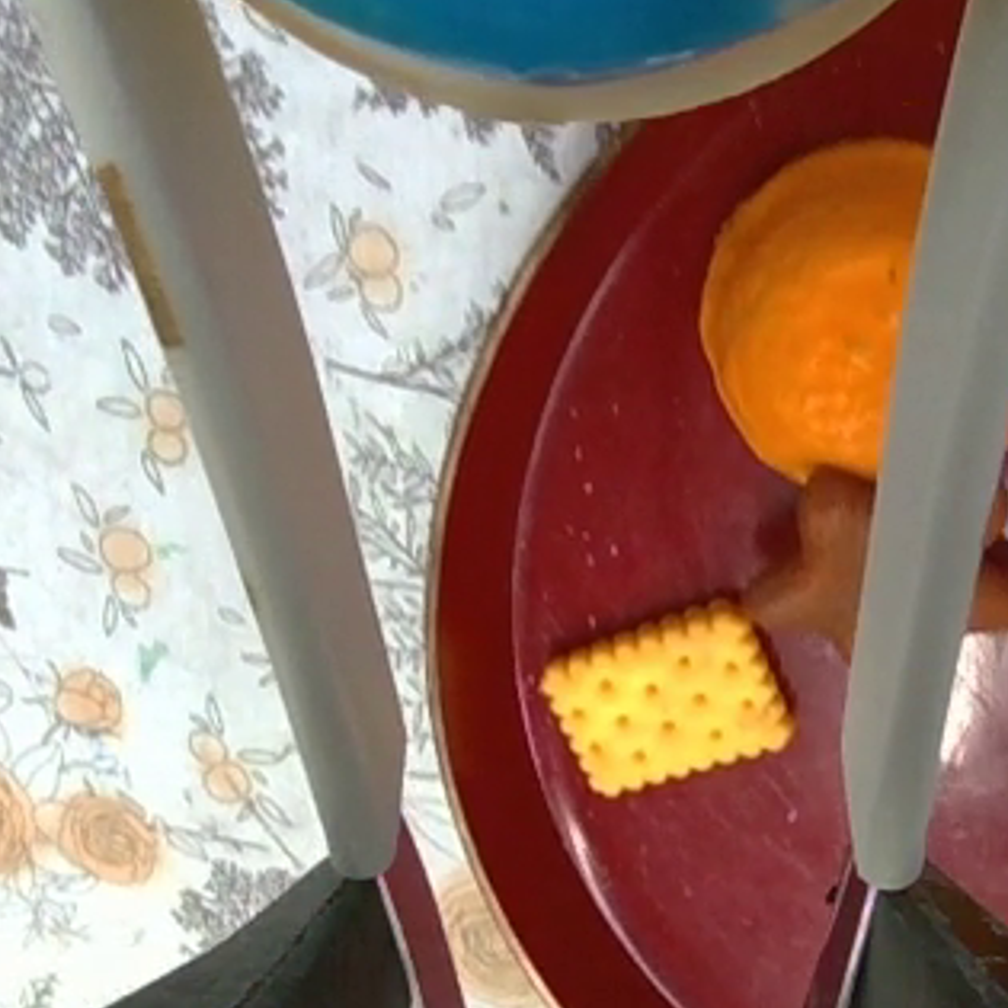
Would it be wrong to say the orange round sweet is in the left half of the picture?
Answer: Yes.
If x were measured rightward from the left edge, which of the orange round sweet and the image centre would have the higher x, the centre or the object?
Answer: The object.
